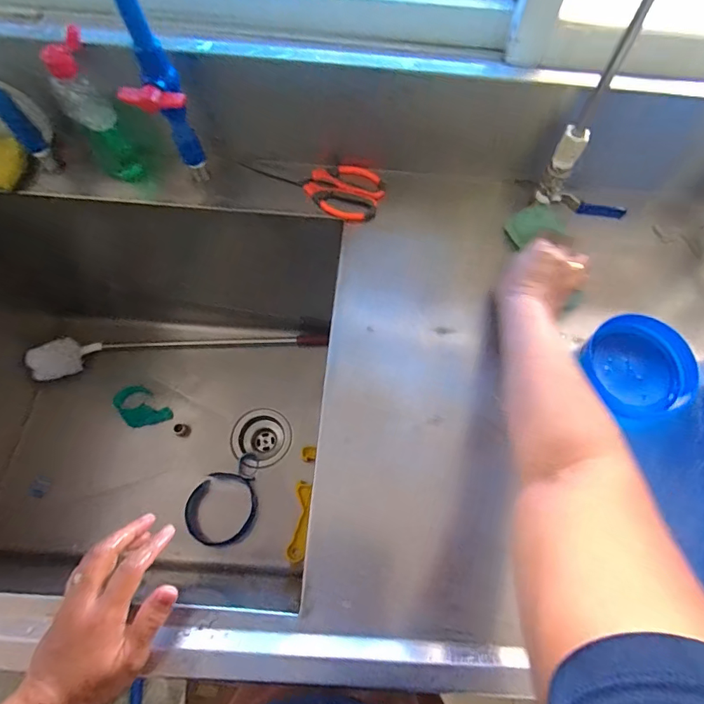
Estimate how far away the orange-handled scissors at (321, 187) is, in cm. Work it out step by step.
Edge pixels: (242, 167), (373, 170)
True size parallel to the image plane ≈ 18.0 cm
Size in the image = √((373 - 242)² + (170 - 167)²) = 131 px
Focal length ≈ 430 px
Distance from the camera = focal length · true size / size in the image = 430 · 18.0 / 131 = 59.1 cm
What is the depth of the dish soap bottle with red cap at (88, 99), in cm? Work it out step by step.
Edge pixels: (66, 28), (143, 182)
True size parallel to the image plane ≈ 21.0 cm
Size in the image = √((143 - 66)² + (182 - 28)²) = 172 px
Distance from the camera = focal length · true size / size in the image = 430 · 21.0 / 172 = 52.5 cm
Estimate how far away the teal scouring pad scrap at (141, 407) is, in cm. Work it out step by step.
Edge pixels: (113, 406), (169, 407)
True size parallel to the image plane ≈ 11.0 cm
Size in the image = √((169 - 113)² + (407 - 406)²) = 56 px
Distance from the camera = focal length · true size / size in the image = 430 · 11.0 / 56 = 84.5 cm
